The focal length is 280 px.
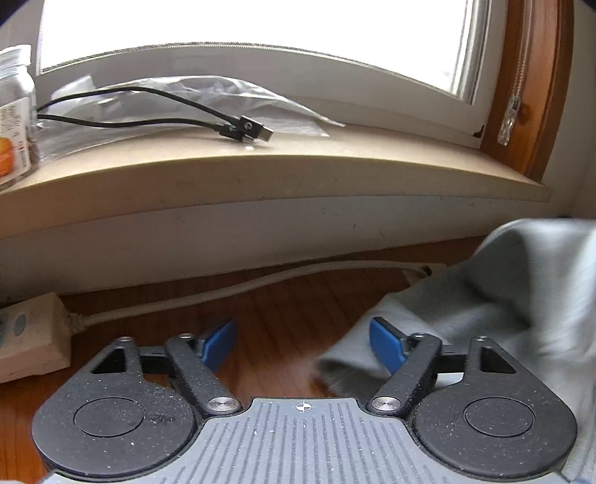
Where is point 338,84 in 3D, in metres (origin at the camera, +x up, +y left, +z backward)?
(0.185, -0.039, -0.262)

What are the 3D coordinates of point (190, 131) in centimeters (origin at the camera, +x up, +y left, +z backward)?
(8.8, 8.0, -17.4)

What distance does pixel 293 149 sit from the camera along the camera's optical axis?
163 mm

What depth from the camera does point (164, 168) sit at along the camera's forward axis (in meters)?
0.13

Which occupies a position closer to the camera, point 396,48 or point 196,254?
point 196,254

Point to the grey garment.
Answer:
[503, 309]

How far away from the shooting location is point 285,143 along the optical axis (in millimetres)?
173

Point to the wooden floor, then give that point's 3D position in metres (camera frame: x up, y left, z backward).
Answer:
[283, 317], at (-0.047, 0.014, -0.206)

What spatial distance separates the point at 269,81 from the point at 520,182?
33.7cm

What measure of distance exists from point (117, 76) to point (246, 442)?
28.0 cm

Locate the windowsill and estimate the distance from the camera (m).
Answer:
(298, 175), 0.163 m

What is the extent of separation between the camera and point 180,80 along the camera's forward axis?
0.17 m

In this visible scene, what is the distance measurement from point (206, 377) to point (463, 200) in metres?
0.35

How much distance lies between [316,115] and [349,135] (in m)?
0.04

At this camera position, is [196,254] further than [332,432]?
Yes

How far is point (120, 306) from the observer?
0.593 feet

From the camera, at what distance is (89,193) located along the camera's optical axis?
116 millimetres

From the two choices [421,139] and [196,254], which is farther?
[421,139]

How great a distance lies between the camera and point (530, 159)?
32.0 centimetres

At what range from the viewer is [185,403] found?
0.182 ft
